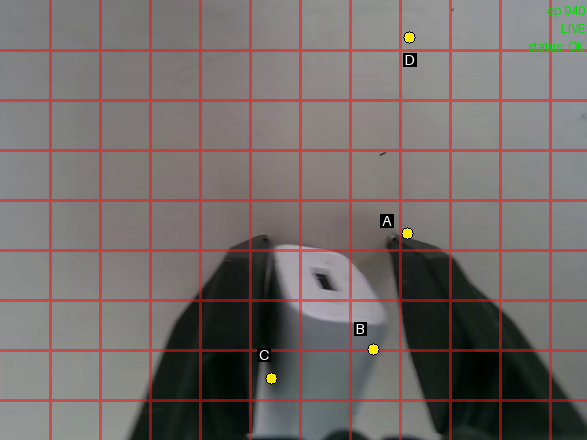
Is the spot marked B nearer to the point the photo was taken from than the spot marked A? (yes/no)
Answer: yes
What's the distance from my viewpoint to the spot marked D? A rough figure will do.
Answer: about 9 centimetres
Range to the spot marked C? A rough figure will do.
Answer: about 9 centimetres
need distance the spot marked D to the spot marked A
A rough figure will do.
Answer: about 5 centimetres
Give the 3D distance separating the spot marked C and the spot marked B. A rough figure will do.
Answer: about 3 centimetres
